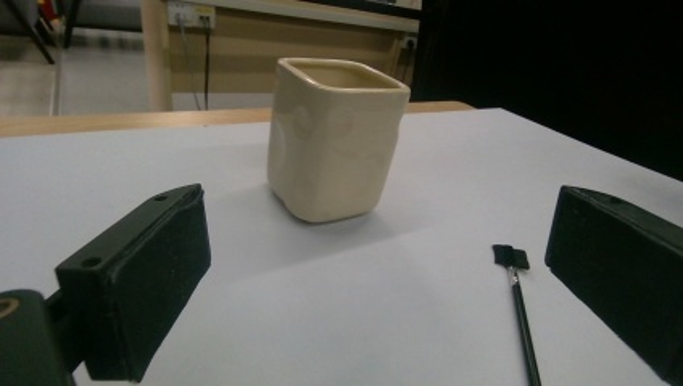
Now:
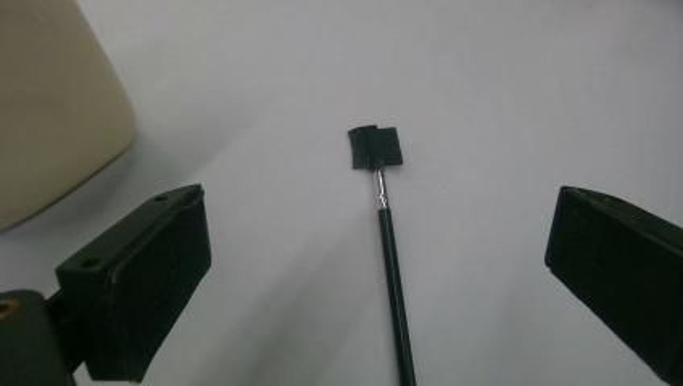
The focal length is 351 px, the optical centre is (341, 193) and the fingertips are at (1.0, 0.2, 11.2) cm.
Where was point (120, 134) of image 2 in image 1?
[370, 203]
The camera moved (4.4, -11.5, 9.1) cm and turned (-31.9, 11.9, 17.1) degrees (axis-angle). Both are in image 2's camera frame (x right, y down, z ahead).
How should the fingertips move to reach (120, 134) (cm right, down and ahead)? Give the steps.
In image 1: (370, 203)
Lens distortion: small
Corrected for the turn = (370, 203) rotated by (31.9, -11.9, -17.1) degrees = (263, -9)
Shift in x = 263 − 120 = 143 px
Pixels from centre = 263 − 341 = -78 px
Depth = (focal length × move right − pixels from centre × move ahead) ÷ shift = (351 × 4.4 − (-78) × 9.1) ÷ 143 = (1544.4 − (-709.8)) ÷ 143 = 2254.2 ÷ 143 = 15.8 cm
Right of the camera = (x − centre x) × depth ÷ focal length = (120 − 341) × 15.8 ÷ 351 = -9.9 cm
Down from the camera = (y − centre y) × depth ÷ focal length = (134 − 193) × 15.8 ÷ 351 = -2.7 cm
Offset = (right, down, depth) − fingertips = (-9.9, -2.7, 15.8) − (1.0, 0.2, 11.2) = (-10.9, -2.9, 4.6) cm
Would the fingertips close on that exact spot? no
